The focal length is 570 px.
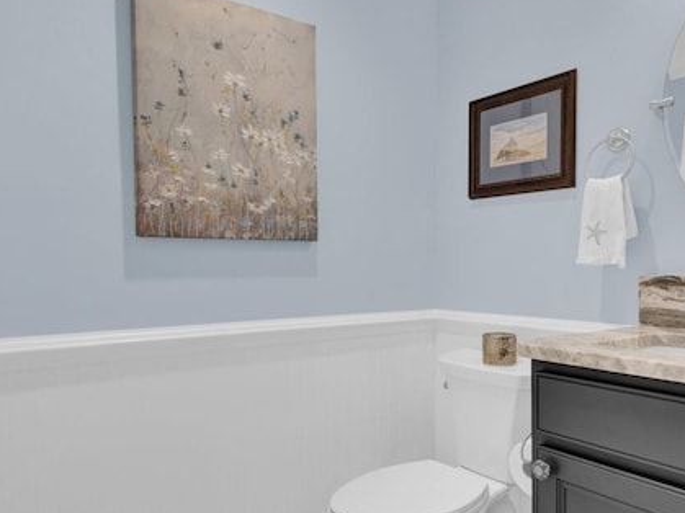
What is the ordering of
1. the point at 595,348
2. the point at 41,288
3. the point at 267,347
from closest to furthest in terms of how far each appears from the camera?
the point at 595,348
the point at 41,288
the point at 267,347

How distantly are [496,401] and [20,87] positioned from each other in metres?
1.53

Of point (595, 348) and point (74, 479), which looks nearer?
point (595, 348)

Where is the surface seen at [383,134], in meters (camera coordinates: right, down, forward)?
(0.16, -0.47, 2.22)

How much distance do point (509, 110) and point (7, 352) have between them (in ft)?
5.58

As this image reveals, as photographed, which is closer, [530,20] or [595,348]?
[595,348]

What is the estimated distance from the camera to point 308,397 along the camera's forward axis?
1.99m

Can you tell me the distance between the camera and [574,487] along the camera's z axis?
1165 millimetres

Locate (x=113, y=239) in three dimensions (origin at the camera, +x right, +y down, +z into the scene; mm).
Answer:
(-638, -46, 1673)

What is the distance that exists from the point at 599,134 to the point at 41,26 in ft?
5.21

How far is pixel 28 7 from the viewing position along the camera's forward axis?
1.56 m

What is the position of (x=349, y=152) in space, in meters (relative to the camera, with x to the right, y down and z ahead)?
(0.03, -0.38, 2.13)

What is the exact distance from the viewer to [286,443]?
194 cm

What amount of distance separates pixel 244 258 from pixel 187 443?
0.59 meters

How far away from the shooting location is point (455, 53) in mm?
2271

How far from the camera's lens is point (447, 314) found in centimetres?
226

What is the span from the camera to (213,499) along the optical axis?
5.90 ft

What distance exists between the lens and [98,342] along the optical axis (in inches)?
63.6

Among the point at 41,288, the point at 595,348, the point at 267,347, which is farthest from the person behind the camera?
the point at 267,347

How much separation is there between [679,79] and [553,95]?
1.40ft

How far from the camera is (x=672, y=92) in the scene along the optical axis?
152 centimetres

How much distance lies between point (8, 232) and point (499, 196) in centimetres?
152
